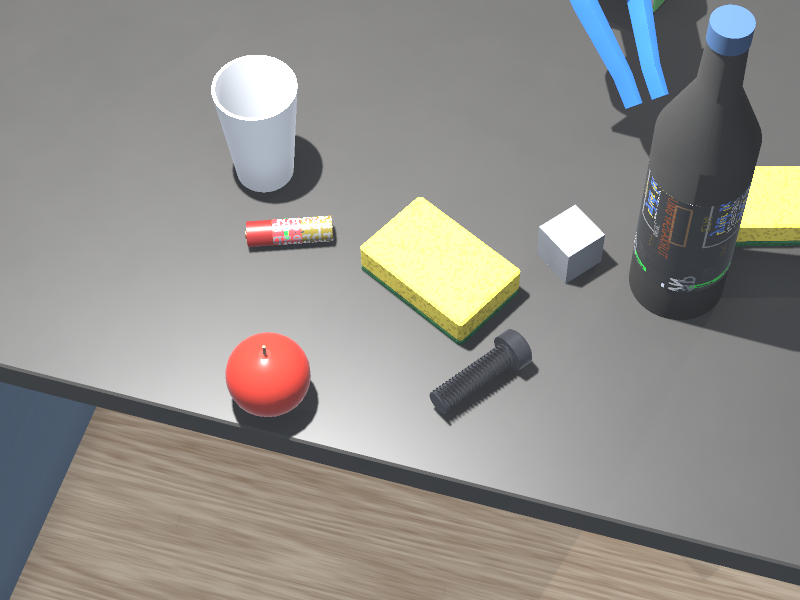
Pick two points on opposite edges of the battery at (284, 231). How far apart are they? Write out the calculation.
Actual size ≈ 7.0 cm
Edges: (245, 234), (332, 228)
Apparent size = √((332 − 245)² + (234 − 228)²) = 87 px
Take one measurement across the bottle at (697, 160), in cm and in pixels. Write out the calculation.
Actual size ≈ 7.5 cm
Edges: (651, 149), (753, 174)
Apparent size = √((753 − 651)² + (174 − 149)²) = 105 px
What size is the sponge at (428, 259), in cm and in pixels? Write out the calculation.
Actual size ≈ 11.4 cm
Edges: (385, 226), (496, 313)
Apparent size = √((496 − 385)² + (313 − 226)²) = 141 px
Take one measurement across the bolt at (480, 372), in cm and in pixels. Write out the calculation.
Actual size ≈ 8.6 cm
Edges: (435, 405), (525, 340)
Apparent size = √((525 − 435)² + (405 − 340)²) = 111 px
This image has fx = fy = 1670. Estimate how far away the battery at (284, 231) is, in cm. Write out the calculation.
Depth = focal length × actual size / apparent size = 1670 × 7.0 / 87 = 134.4 cm
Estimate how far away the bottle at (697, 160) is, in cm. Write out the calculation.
Depth = focal length × actual size / apparent size = 1670 × 7.5 / 105 = 119.3 cm
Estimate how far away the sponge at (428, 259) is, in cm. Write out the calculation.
Depth = focal length × actual size / apparent size = 1670 × 11.4 / 141 = 135.0 cm
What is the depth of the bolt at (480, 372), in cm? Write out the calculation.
Depth = focal length × actual size / apparent size = 1670 × 8.6 / 111 = 129.4 cm
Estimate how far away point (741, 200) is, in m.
1.209
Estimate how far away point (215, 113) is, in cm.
144.6
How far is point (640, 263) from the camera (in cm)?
129.5
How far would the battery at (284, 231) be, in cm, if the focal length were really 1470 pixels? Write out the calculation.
Depth = focal length × actual size / apparent size = 1470 × 7.0 / 87 = 118.3 cm
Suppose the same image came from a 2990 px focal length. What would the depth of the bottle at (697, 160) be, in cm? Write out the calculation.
Depth = focal length × actual size / apparent size = 2990 × 7.5 / 105 = 213.6 cm
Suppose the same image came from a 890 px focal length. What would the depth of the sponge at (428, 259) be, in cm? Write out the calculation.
Depth = focal length × actual size / apparent size = 890 × 11.4 / 141 = 72.0 cm
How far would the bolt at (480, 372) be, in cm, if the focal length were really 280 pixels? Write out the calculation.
Depth = focal length × actual size / apparent size = 280 × 8.6 / 111 = 21.7 cm
